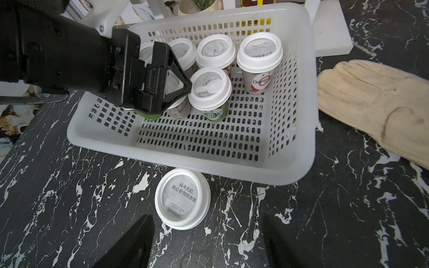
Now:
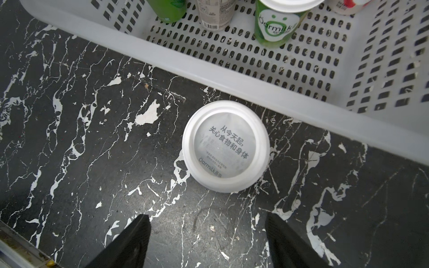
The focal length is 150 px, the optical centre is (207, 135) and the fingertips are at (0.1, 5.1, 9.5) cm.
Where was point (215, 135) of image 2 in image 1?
[175, 190]
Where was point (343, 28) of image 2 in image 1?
[259, 101]
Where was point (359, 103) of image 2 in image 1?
[272, 147]
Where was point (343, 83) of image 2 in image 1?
[265, 134]
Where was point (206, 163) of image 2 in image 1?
[171, 211]
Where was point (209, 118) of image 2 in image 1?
[170, 180]
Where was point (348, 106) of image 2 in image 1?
[269, 150]
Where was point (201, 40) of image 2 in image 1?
[173, 126]
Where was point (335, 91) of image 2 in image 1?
[263, 141]
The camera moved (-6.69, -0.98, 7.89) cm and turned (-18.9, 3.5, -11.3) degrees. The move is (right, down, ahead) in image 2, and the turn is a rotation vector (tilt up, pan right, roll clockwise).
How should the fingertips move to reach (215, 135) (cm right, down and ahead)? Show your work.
Same point in image 1: (175, 190)
Lens distortion: small
Corrected for the turn = (175, 190) rotated by (18.9, -3.5, 11.3) degrees = (162, 131)
Parallax in x = 162 − 215 = -53 px
Pixels from centre = 162 − 207 = -45 px
Depth = (focal length × move right − pixels from centre × move ahead) ÷ parallax = (150 × (-6.69) − (-45) × 7.89) ÷ (-53) = (-1003.5 − (-355.05)) ÷ (-53) = -648.45 ÷ (-53) = 12.2 cm
Right of the camera = (x − centre x) × depth ÷ focal length = (215 − 207) × 12.2 ÷ 150 = 0.7 cm
Down from the camera = (y − centre y) × depth ÷ focal length = (135 − 135) × 12.2 ÷ 150 = 0.0 cm
Offset = (right, down, depth) − fingertips = (0.7, 0.0, 12.2) − (0.1, 5.1, 9.5) = (0.6, -5.1, 2.7) cm
Between the fingers? no
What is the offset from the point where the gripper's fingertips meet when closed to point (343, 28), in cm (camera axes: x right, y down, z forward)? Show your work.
Same point in image 1: (259, 101)
Lens distortion: small
Corrected for the turn = (259, 101) rotated by (18.9, -3.5, 11.3) degrees = (266, 56)
Parallax in x = 266 − 343 = -77 px
Pixels from centre = 266 − 207 = 59 px
Depth = (focal length × move right − pixels from centre × move ahead) ÷ parallax = (150 × (-6.69) − 59 × 7.89) ÷ (-77) = (-1003.5 − 465.51) ÷ (-77) = -1469.01 ÷ (-77) = 19.1 cm
Right of the camera ≈ 17.3 cm
Down from the camera ≈ -12.7 cm
Offset = (right, down, depth) − fingertips = (17.3, -12.7, 19.1) − (0.1, 5.1, 9.5) = (17.2, -17.8, 9.6) cm
Between the fingers? no
